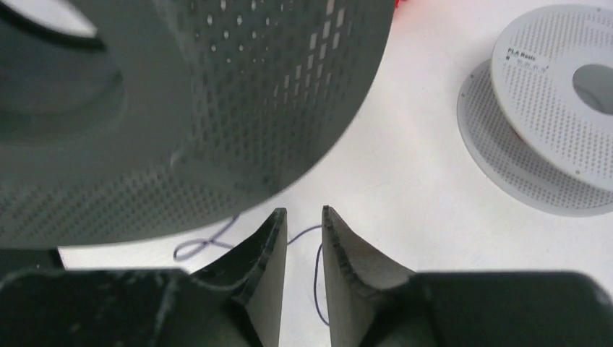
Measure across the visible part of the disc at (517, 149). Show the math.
Real size ≈ 16.7 cm
Edges: (461, 90), (579, 216)
Size in pixels = √((579 - 461)² + (216 - 90)²) = 173 px
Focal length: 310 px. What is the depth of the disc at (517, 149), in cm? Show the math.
Depth = focal length · real size / size in pixels = 310 · 16.7 / 173 = 29.9 cm
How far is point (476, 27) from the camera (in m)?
0.383
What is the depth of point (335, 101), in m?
0.099
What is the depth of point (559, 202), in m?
0.298
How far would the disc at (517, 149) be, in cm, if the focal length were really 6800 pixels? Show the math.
Depth = focal length · real size / size in pixels = 6800 · 16.7 / 173 = 656.4 cm
